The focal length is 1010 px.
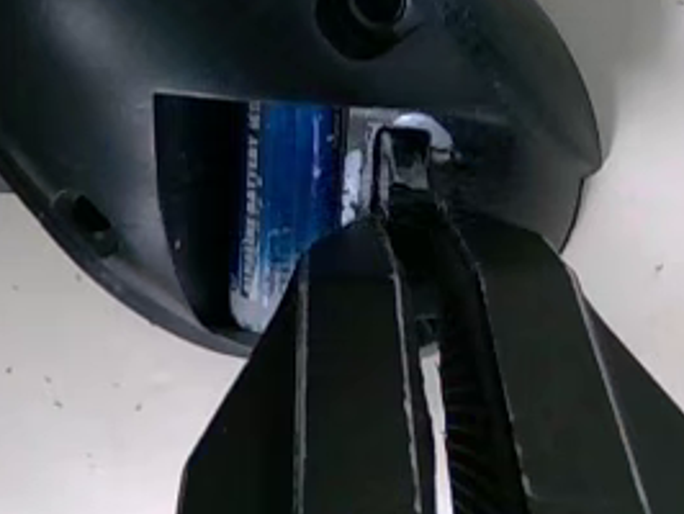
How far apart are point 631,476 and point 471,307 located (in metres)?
0.02

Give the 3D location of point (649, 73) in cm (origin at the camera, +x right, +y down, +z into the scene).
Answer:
(3.5, -2.1, 11.7)

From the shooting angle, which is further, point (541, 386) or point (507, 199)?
point (507, 199)

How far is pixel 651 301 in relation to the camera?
5.04 inches

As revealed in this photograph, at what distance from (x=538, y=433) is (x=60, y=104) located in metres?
0.06

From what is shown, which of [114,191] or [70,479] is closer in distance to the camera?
[114,191]

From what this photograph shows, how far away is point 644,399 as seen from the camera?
7.0cm

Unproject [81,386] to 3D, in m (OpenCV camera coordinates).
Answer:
(-0.040, 0.019, 0.154)

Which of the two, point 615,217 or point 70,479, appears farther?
point 70,479

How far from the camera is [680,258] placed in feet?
0.41

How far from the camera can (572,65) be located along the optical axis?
4.39 inches

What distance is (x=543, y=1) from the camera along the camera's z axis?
116mm

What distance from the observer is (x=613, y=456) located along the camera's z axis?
2.58 inches

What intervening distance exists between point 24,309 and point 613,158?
8.7 centimetres

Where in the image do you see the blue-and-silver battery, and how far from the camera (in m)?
[279,214], 0.112 m

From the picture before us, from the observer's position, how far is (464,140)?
4.13 inches

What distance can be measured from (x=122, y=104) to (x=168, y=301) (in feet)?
0.09

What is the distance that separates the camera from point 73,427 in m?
0.16
